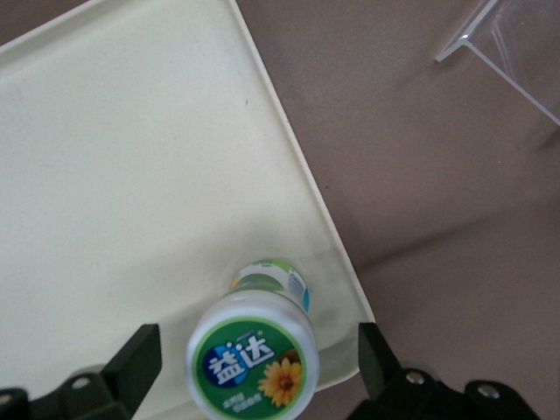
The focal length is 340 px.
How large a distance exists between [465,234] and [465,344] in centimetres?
7.2

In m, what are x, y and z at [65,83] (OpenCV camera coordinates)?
(-0.136, -0.079, 0.207)

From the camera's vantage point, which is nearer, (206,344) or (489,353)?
(206,344)

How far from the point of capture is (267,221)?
0.691ft

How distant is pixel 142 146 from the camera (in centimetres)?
20.9

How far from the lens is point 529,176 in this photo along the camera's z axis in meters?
0.201

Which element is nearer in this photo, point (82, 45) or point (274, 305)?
point (274, 305)

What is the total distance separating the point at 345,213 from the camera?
0.210m

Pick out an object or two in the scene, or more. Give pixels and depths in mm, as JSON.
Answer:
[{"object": "gum", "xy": [252, 360], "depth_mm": 136}, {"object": "tray", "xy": [131, 175], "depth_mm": 211}]

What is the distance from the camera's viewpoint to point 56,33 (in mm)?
203

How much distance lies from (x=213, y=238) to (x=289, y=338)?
0.320 ft

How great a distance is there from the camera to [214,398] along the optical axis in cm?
13.8

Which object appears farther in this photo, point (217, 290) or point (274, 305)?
point (217, 290)

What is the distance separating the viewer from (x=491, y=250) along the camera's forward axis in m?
0.207

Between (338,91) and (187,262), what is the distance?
0.141 m

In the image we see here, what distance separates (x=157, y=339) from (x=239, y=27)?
6.87 inches

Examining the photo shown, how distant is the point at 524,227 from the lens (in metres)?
0.204

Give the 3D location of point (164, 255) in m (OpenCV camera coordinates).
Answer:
(-0.076, 0.029, 0.216)
